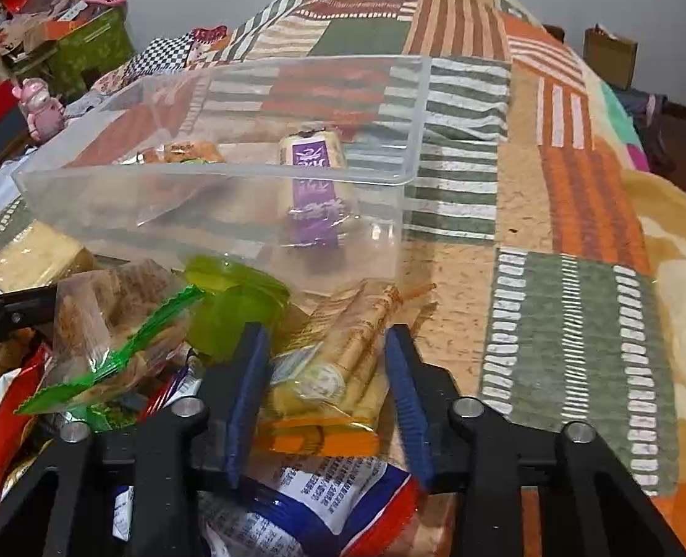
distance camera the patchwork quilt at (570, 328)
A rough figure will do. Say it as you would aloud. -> Sixteen centimetres.
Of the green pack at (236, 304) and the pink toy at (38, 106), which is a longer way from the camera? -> The pink toy.
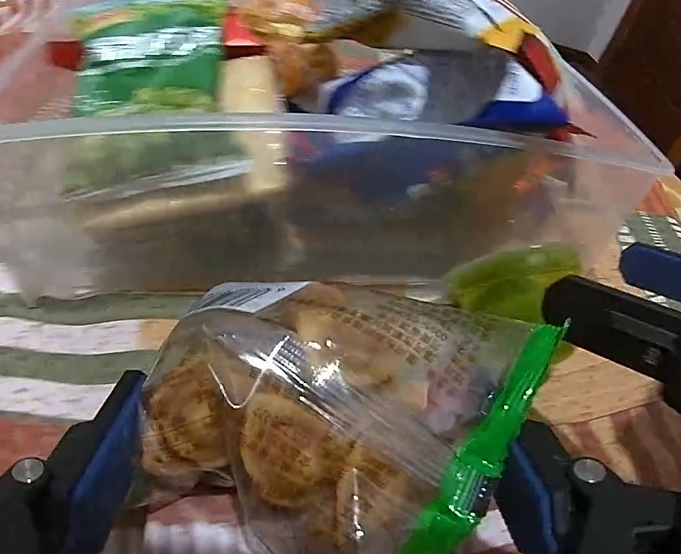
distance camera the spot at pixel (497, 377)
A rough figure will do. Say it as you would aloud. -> Nine centimetres.
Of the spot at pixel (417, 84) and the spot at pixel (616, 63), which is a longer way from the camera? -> The spot at pixel (616, 63).
